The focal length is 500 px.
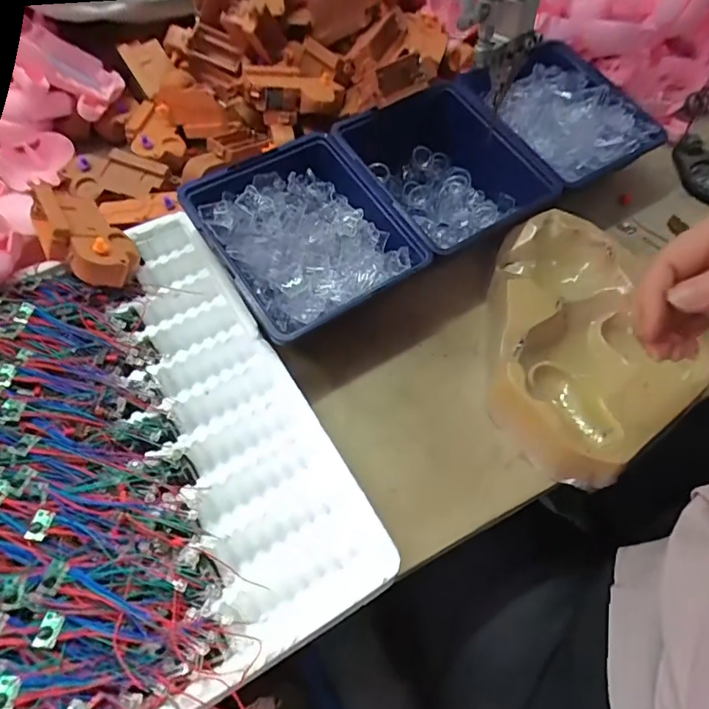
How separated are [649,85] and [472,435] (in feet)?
1.587

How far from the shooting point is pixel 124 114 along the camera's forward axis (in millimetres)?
538

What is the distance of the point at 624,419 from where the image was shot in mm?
357

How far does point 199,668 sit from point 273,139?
43.9 centimetres

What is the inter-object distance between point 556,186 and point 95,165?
43.5 cm

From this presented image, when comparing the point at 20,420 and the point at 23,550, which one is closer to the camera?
the point at 23,550

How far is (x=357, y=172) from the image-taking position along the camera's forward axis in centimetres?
43.1

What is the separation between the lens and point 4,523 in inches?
11.01

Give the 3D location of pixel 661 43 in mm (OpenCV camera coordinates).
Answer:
(327, -331, 535)

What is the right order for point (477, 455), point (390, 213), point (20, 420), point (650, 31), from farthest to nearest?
point (650, 31) → point (390, 213) → point (477, 455) → point (20, 420)

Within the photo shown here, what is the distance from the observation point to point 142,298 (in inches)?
15.64

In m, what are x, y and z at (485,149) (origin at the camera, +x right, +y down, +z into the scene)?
(0.126, -0.198, 0.484)

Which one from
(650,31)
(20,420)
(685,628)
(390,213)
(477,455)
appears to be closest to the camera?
(685,628)

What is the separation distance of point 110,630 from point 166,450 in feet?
0.347

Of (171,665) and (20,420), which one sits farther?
(20,420)

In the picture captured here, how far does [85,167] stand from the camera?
0.489m

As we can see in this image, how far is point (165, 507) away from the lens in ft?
0.989

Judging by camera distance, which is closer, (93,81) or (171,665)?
(171,665)

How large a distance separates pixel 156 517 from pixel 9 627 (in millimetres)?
81

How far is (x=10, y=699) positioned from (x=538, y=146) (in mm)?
536

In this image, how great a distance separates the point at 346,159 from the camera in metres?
0.437

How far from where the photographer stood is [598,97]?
0.497m

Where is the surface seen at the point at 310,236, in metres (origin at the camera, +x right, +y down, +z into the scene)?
(-0.036, -0.098, 0.419)
